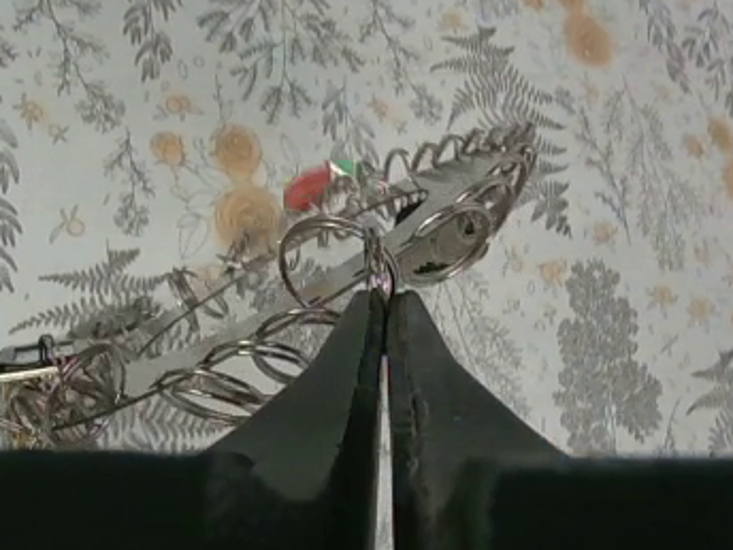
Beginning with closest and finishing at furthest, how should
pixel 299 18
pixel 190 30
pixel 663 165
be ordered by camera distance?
pixel 190 30
pixel 299 18
pixel 663 165

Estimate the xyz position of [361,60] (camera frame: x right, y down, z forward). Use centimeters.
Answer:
(-0.3, -13.4, 51.4)

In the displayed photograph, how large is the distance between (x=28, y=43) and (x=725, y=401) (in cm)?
49.6

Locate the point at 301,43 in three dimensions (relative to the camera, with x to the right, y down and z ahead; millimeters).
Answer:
(-39, -140, 498)

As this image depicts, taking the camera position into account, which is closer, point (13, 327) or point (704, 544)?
point (704, 544)

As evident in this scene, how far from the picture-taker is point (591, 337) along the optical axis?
21.25 inches

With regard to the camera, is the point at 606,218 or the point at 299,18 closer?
the point at 299,18

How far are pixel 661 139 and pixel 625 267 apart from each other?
117 mm

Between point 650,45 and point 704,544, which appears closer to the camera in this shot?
point 704,544

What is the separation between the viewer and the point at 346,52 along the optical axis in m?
0.511

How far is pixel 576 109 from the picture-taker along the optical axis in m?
0.586

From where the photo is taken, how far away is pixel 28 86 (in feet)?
1.379

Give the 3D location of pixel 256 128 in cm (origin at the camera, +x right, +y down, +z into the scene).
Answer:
(-6.2, -8.3, 47.1)

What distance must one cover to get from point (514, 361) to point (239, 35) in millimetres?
254

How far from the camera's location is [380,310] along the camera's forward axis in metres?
0.135

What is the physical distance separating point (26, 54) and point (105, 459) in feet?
1.440

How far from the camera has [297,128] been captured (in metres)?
0.482

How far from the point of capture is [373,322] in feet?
0.419

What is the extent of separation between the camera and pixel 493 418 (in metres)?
0.091

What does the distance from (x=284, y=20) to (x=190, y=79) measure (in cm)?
7.6

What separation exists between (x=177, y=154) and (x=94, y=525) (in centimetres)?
42.9

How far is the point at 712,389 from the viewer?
57.5cm

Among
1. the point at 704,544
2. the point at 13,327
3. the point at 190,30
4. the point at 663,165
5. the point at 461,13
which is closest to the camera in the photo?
the point at 704,544
